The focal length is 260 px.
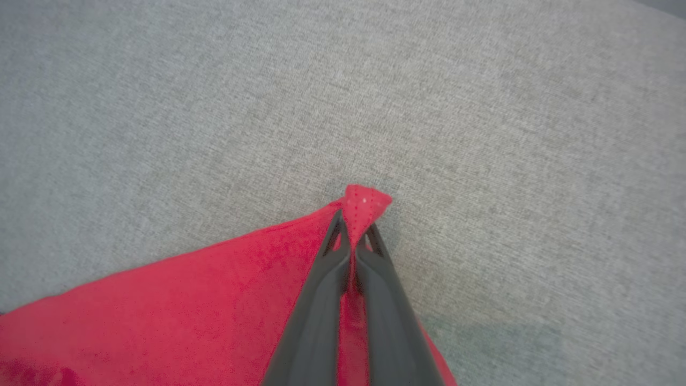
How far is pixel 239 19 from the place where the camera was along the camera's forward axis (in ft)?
0.493

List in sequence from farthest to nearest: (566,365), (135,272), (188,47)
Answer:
1. (188,47)
2. (135,272)
3. (566,365)

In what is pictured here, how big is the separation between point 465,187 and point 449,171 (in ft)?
0.034

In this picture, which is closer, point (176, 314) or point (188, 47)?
point (176, 314)

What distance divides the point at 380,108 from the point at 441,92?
3.1 cm

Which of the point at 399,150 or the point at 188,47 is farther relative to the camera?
the point at 188,47

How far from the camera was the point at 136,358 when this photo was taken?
0.122 m

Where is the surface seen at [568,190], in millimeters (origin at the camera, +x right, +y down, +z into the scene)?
(104, 0, 117)

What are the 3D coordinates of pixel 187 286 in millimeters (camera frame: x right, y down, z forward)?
(-74, 46, 124)

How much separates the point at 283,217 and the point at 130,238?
0.089 metres

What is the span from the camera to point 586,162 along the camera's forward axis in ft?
0.389

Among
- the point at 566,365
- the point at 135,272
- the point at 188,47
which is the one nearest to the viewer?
the point at 566,365

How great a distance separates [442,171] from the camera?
12.4 centimetres

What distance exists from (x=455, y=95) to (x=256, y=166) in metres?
0.107

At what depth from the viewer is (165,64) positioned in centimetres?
15.1

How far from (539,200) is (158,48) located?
222 millimetres

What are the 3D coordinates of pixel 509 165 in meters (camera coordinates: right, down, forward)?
(0.079, -0.012, 0.122)

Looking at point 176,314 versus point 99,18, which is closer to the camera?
point 176,314

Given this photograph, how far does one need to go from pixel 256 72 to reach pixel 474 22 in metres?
0.120

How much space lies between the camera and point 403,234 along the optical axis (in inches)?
4.80

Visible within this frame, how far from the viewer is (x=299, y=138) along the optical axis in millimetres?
134

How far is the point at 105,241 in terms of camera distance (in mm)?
143

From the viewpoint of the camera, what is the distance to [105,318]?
0.128 m
